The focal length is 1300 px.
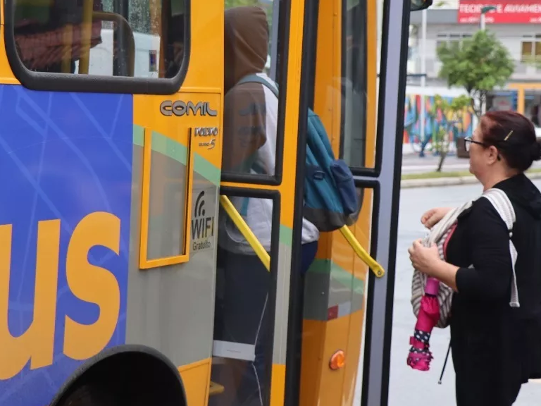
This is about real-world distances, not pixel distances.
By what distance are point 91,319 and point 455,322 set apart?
1781 millimetres

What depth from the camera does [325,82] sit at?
18.8 feet

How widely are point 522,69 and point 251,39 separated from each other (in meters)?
73.9

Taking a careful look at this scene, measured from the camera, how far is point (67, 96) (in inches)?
145

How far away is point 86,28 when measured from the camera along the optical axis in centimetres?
382

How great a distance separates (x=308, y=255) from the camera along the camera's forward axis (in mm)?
5367

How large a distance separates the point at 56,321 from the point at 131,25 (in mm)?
982

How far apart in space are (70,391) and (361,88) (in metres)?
2.37

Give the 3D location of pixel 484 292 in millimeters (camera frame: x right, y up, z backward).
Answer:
(790, -332, -4883)

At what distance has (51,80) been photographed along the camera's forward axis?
3.62m

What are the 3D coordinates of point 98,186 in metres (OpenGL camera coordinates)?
(-0.51, 0.05, -3.85)

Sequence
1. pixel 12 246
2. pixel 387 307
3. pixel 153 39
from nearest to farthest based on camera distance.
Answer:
pixel 12 246, pixel 153 39, pixel 387 307

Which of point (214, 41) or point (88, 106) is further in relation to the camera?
point (214, 41)

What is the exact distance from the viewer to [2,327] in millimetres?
3458

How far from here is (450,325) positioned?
521 centimetres

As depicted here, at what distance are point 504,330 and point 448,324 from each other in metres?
0.30

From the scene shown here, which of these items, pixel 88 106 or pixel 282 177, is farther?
pixel 282 177

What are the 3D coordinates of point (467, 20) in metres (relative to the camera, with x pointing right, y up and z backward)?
(11.73, 10.92, -77.97)

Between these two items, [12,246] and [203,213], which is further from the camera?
[203,213]

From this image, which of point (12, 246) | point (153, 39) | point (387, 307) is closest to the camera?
point (12, 246)

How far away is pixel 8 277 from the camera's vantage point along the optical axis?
3.46 metres

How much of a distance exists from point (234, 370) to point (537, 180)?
29.2 metres

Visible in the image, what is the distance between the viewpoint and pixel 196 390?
456cm
